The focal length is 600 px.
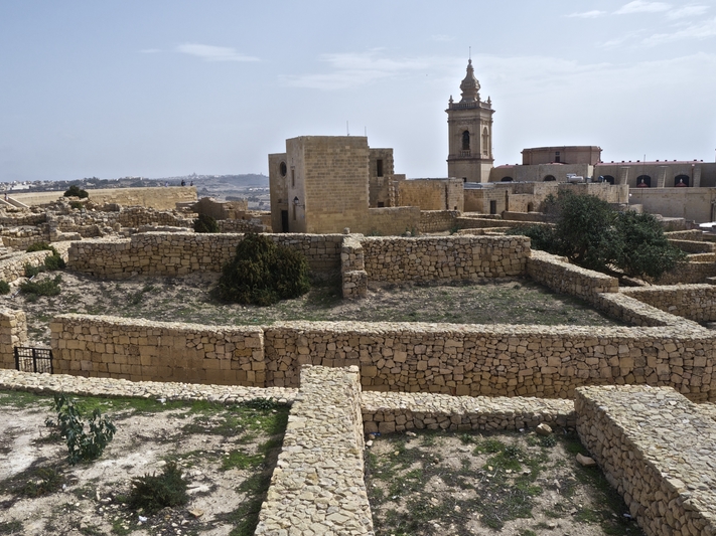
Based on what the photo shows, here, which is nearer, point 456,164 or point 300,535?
point 300,535

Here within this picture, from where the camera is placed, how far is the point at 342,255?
41.6 ft

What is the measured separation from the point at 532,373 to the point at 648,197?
4994cm

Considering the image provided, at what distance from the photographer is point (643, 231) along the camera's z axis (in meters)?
17.2

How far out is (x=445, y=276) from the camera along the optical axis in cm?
1364

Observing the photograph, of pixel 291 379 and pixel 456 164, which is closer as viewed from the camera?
pixel 291 379

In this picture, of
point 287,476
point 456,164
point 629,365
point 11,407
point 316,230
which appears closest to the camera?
point 287,476

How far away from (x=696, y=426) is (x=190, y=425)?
16.9ft

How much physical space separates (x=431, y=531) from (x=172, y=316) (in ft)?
25.8

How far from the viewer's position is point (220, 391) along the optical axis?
293 inches

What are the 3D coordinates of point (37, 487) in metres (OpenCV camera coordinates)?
(-2.68, 1.84, 5.06)

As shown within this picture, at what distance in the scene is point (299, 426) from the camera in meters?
5.87

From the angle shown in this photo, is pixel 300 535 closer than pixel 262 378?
Yes

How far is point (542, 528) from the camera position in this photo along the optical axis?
516 centimetres

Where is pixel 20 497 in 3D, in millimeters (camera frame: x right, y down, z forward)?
(-2773, 1888, 4968)

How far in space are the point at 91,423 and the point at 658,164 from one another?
64.2 metres

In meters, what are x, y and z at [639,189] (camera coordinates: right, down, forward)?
(25.03, -6.98, 52.66)

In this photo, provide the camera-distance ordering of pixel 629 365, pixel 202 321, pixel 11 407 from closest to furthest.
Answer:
pixel 11 407 < pixel 629 365 < pixel 202 321

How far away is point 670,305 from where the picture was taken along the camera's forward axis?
40.0 feet

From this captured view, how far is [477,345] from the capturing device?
8.71m

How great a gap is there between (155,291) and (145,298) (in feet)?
1.29

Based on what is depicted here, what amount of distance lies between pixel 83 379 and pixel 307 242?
699 centimetres

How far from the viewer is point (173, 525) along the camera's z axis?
4698 millimetres
